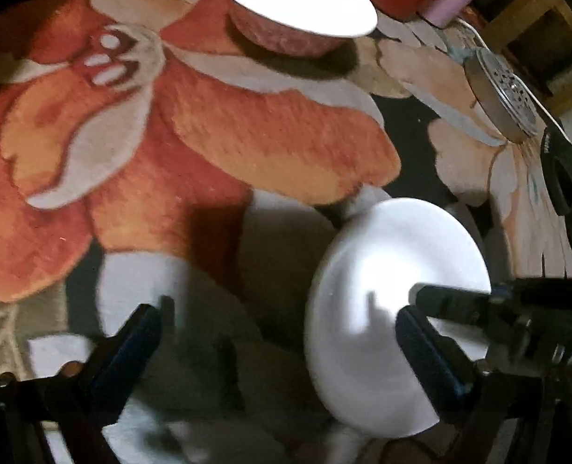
Q1. Please report the distance between the lens and the floral rug @ 188,139. Use inches. Round it. Digits only.
A1. 6

Q2. How far does the camera sit from the spot at pixel 169,81? Use inches. Round it. Digits only.
A2. 6

